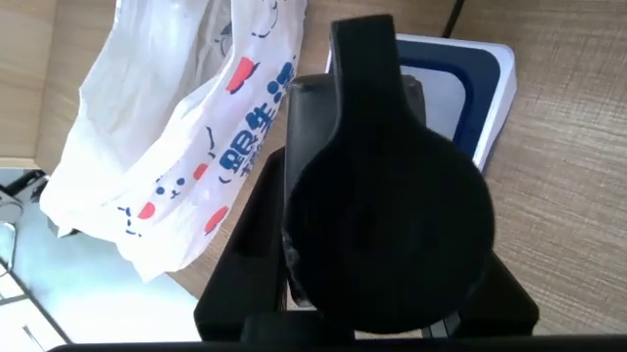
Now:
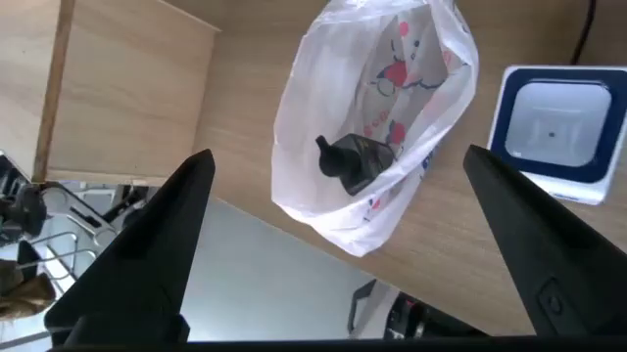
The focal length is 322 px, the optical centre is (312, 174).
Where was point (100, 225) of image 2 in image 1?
[1, 198]
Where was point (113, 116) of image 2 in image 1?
out of view
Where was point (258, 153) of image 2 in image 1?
hidden
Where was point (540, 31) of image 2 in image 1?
out of view
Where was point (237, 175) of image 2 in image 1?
hidden
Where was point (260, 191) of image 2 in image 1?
hidden
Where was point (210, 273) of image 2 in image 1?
hidden
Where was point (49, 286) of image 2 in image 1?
out of view
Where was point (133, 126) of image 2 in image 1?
out of view
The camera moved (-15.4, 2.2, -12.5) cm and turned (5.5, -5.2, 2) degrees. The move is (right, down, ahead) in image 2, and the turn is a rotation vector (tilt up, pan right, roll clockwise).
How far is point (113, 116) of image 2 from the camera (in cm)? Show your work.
In image 1: out of view, so can't triangulate
Depth ≈ 55.2 cm
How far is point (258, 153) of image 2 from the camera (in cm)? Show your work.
In image 1: hidden, so can't triangulate
Depth ≈ 57.3 cm
